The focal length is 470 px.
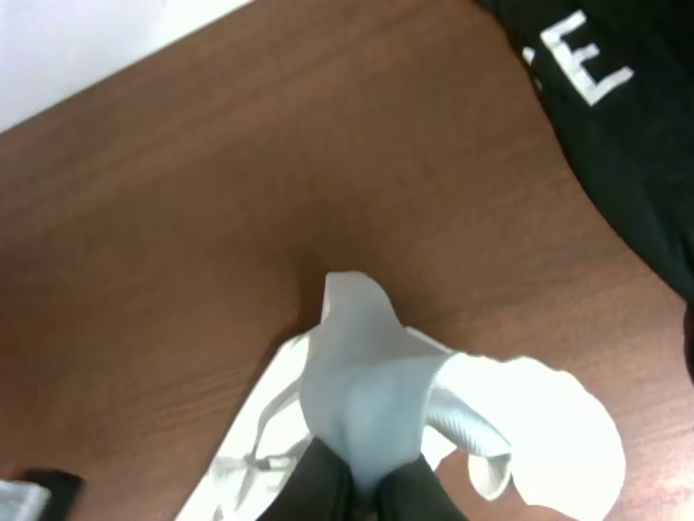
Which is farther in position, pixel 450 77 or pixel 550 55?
pixel 450 77

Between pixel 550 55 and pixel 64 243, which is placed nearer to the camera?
pixel 550 55

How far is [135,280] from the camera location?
1.746 feet

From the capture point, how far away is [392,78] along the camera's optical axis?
0.492 m

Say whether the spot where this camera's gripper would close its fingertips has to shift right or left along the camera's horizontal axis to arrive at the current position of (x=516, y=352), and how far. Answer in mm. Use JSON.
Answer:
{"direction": "right", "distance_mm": 154}

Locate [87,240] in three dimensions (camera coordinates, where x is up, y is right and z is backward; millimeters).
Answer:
(23, -303, -555)

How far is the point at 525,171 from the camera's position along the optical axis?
44.7 centimetres

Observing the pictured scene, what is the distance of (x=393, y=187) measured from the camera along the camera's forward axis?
0.475 m

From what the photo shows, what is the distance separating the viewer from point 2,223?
588mm

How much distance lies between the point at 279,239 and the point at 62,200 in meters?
0.286

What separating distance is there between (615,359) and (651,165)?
0.585ft

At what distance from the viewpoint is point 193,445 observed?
19.29 inches

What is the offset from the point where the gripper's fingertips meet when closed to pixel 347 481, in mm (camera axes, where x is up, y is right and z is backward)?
(2, -3, 26)

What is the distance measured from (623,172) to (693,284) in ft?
0.373

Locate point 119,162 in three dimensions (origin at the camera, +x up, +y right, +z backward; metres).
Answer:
(0.115, -0.268, -0.559)

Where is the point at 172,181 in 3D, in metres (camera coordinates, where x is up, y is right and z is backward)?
(0.090, -0.197, -0.538)

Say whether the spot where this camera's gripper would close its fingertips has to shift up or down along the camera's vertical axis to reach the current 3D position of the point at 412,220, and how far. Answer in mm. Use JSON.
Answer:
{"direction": "up", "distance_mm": 74}

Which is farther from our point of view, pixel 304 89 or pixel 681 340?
pixel 304 89

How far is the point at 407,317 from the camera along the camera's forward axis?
45.4 cm

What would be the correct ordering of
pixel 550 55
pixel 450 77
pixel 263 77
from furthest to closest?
pixel 263 77 > pixel 450 77 > pixel 550 55

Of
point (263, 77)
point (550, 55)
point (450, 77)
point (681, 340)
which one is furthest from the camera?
point (263, 77)

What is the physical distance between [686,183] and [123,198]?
0.579 m

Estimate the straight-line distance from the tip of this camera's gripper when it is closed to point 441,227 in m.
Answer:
0.381

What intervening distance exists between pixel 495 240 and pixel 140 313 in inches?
15.19

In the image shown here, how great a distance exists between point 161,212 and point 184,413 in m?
0.222

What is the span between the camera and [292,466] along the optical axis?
1.494 ft

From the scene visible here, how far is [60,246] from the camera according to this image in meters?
0.563
